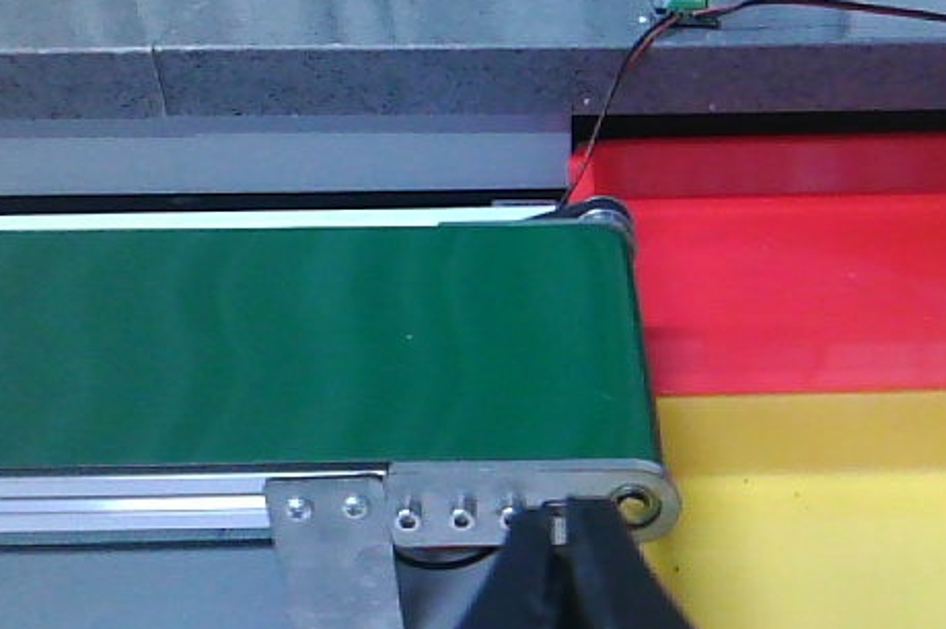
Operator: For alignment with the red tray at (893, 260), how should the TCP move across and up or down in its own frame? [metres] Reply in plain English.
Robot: To line the gripper up with the red tray at (893, 260) in its own frame, it should move 0.17 m right and 0.09 m down.
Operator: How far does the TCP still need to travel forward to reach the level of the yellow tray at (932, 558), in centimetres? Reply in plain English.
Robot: Looking down the gripper's axis, the fingertips are behind the yellow tray at (932, 558) by 19 cm.
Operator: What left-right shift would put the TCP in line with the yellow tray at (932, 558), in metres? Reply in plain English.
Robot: The lateral shift required before the jaws line up with the yellow tray at (932, 558) is 0.12 m right.
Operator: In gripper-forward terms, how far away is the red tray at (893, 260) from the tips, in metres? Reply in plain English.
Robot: The fingertips would draw level with the red tray at (893, 260) after a forward move of 0.40 m.
